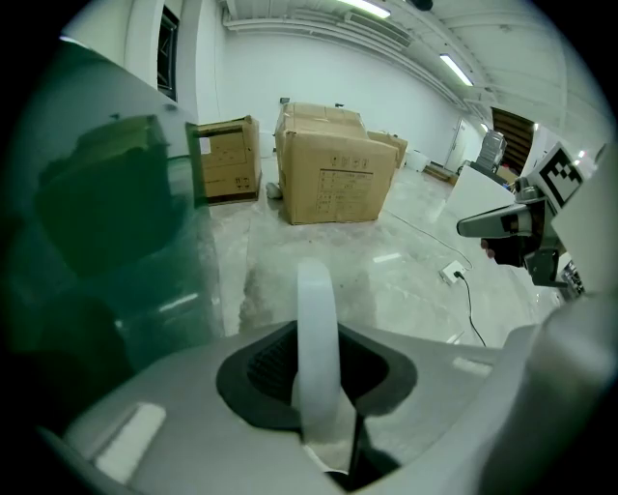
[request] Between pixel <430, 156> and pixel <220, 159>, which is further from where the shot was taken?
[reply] Pixel <430, 156>
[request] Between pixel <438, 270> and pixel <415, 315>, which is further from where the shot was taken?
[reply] Pixel <438, 270>
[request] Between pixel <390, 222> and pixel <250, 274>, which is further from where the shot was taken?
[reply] Pixel <390, 222>
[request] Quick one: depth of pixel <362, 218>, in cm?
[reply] 84.4 centimeters
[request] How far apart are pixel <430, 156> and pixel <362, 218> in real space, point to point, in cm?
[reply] 491.5 centimeters
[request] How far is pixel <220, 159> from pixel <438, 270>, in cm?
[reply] 138.0 centimeters
